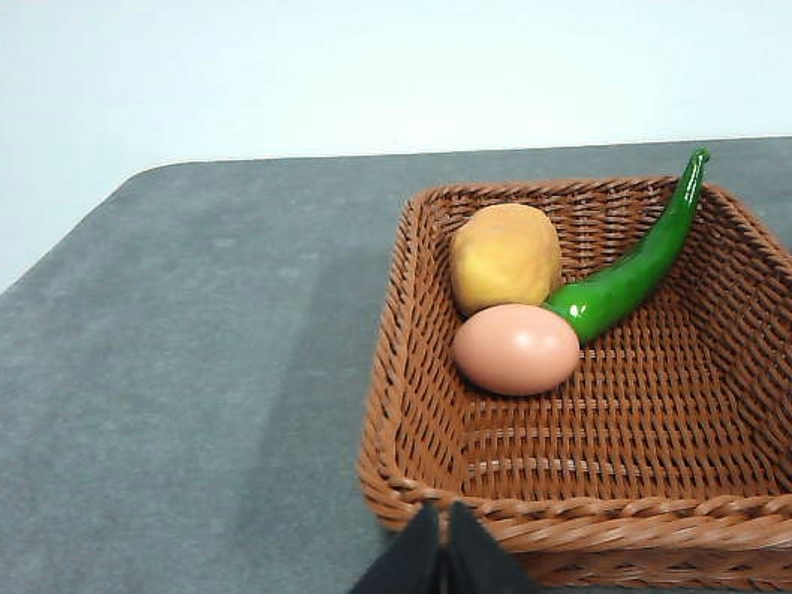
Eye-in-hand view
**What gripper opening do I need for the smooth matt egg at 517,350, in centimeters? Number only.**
5.8

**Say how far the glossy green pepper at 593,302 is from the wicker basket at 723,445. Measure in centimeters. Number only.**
9.6

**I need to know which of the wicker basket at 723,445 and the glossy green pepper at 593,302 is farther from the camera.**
glossy green pepper

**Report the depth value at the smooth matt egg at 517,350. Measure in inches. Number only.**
12.1

